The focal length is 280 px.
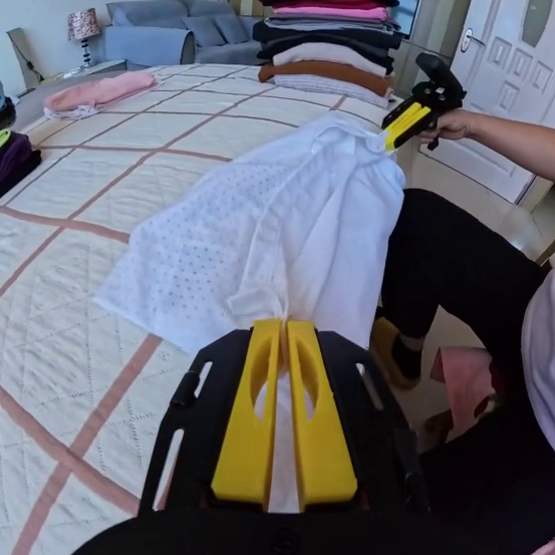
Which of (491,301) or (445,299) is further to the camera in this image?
(445,299)

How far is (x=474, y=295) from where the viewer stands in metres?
0.444

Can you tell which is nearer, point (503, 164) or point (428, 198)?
point (428, 198)

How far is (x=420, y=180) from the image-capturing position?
69.81 inches

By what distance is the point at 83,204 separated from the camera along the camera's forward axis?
301 mm

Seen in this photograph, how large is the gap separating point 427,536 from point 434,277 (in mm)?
546

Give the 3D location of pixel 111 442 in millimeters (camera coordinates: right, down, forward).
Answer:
(-108, 102, 142)

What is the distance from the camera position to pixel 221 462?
0.060 meters

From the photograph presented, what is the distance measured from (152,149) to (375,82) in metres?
0.593

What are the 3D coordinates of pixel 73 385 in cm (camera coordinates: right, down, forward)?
(-14.8, 7.2, 16.1)

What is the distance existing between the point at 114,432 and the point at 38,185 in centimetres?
42.5

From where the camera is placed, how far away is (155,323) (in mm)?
200

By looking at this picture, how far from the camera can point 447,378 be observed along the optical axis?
0.522 meters

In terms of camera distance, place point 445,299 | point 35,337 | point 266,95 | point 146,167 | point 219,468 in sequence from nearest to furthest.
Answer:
point 219,468
point 35,337
point 146,167
point 445,299
point 266,95

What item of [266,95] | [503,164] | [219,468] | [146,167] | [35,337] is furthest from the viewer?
[503,164]

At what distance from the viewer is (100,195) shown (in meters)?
0.312

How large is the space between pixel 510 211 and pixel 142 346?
2.610m

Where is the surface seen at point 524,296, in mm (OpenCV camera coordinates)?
(434, 13, 385)

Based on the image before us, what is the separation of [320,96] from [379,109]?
0.513 feet

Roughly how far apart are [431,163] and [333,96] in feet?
5.845

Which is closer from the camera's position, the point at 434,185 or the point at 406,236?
the point at 406,236

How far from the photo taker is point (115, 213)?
286 millimetres

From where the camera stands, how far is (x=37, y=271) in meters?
0.229
